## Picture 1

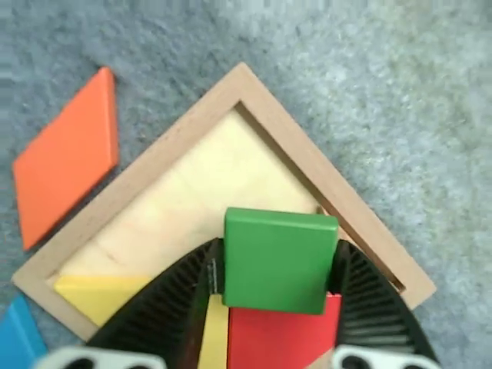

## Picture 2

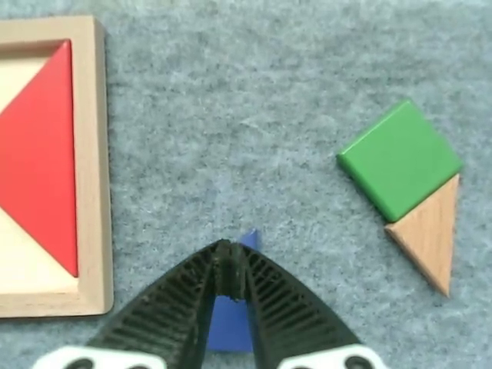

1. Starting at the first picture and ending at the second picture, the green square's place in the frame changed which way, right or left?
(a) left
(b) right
b
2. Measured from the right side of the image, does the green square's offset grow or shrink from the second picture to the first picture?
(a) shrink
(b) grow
b
